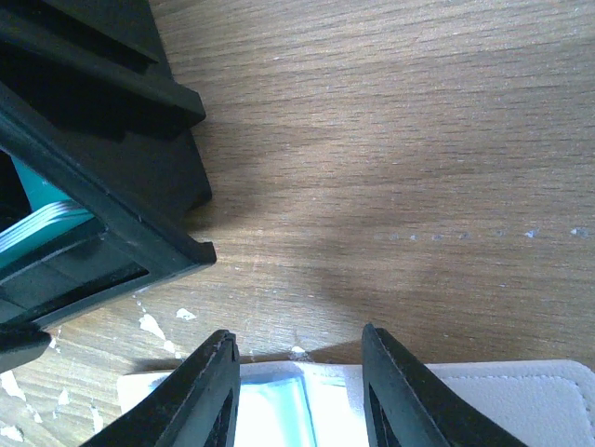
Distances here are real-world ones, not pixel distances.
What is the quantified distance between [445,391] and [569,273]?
5.3 cm

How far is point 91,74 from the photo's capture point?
0.293 ft

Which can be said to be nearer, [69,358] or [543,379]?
[543,379]

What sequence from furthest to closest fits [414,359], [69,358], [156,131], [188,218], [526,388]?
[69,358], [188,218], [156,131], [526,388], [414,359]

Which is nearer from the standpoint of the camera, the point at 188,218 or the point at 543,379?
the point at 543,379

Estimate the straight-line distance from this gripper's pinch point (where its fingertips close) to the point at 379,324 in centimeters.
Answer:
2.8

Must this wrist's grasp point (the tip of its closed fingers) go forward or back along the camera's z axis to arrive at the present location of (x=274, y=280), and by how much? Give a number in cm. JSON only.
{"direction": "forward", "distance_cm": 2.8}

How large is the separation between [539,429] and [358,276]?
6.0cm

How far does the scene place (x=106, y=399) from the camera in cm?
16.0

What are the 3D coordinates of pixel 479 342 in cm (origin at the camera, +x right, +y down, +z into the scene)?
(4.9, 3.2, 9.8)

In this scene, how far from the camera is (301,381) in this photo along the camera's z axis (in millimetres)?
117

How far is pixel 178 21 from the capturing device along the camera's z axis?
13.9 cm

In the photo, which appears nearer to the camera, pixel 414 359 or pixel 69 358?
pixel 414 359

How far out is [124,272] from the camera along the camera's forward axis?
10.4 centimetres

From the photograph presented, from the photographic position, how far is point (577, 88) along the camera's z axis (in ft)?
0.290

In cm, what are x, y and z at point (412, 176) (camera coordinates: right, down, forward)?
(3.3, -1.4, 10.5)

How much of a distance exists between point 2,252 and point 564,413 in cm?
15.2

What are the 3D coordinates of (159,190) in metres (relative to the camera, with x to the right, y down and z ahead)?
(-0.041, -0.010, 0.106)

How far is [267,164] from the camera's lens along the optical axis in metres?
0.124

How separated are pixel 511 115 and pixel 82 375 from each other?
0.649 feet

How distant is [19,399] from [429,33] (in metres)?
0.247

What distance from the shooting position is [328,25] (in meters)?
0.114

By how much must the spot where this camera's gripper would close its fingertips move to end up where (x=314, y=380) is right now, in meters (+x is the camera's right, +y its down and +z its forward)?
(0.005, 0.018, 0.023)

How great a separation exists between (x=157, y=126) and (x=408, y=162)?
79 mm

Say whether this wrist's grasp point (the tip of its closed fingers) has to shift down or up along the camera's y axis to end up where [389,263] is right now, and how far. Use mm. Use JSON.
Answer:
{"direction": "up", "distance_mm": 22}

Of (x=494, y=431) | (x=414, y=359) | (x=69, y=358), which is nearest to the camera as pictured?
(x=494, y=431)

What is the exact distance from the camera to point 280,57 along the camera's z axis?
121mm
